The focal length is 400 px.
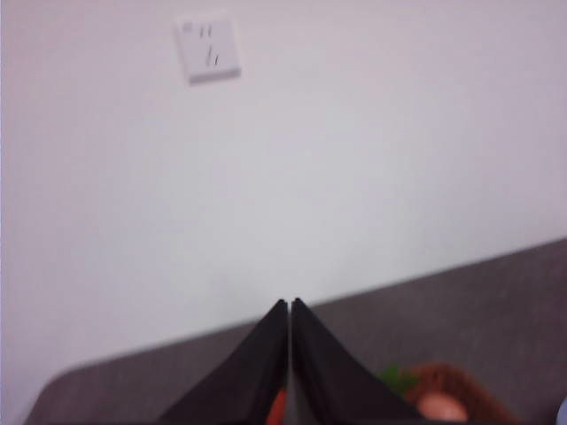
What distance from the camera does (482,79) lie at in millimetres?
791

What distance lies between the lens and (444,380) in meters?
0.513

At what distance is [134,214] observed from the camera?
0.692m

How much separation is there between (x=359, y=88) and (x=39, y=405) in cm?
76.8

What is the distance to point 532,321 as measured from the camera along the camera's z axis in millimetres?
675

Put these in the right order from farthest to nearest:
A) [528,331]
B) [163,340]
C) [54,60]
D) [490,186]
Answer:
[490,186] → [163,340] → [528,331] → [54,60]

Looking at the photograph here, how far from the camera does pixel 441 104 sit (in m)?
0.783

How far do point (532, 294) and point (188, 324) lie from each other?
647mm

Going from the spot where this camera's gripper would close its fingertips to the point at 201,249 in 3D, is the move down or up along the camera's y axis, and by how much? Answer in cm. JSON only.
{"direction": "down", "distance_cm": 3.7}

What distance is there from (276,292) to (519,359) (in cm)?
42.1

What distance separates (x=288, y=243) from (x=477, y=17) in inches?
21.84

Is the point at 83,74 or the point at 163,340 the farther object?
the point at 163,340

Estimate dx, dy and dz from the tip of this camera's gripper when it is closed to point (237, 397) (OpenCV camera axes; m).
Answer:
(-0.010, 0.004, -0.051)

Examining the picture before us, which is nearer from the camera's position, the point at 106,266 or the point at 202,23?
the point at 202,23

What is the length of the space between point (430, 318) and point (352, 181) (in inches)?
11.35

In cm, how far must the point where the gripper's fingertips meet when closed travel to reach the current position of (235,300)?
68.2

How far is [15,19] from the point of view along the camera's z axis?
58.5cm

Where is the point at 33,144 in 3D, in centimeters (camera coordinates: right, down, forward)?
(-40.0, -10.7, 63.0)

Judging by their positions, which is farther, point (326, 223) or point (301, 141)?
point (326, 223)

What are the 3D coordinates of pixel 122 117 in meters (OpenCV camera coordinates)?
(-0.270, -0.155, 0.651)

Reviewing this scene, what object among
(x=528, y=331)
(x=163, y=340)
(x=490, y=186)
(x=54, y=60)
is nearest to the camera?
(x=54, y=60)

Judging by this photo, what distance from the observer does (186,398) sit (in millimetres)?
72

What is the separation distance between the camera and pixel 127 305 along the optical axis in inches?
28.75

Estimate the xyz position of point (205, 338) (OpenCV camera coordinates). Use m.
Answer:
(-0.160, 0.240, 0.768)

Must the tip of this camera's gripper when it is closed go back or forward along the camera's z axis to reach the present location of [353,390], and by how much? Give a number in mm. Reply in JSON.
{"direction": "back", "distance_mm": 49}

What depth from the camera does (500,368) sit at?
0.584 metres

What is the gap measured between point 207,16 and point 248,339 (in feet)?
2.156
